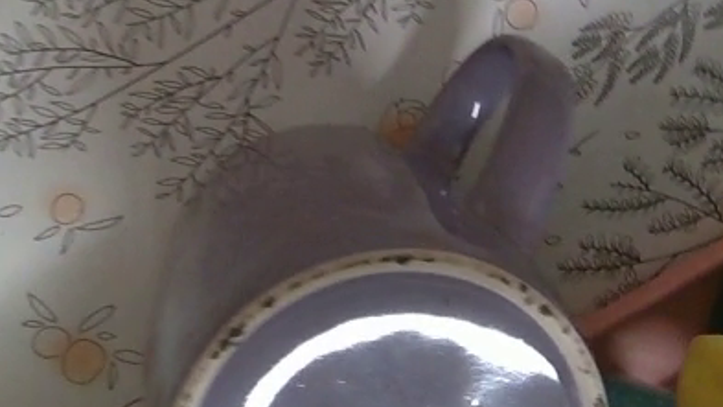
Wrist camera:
### If the arm was aimed at the mug at (x=372, y=378) but stopped at the handle at (x=508, y=72), on which side of its target did it miss, right or left?
right

### Cutting away the image from the bottom up, is the mug at (x=372, y=378) gone before the handle at (x=508, y=72)?
yes

### If a card slides sideways across the lens and the mug at (x=372, y=378) is still visible after the handle at (x=508, y=72) is hidden, which side did the card come from, right or left?
right

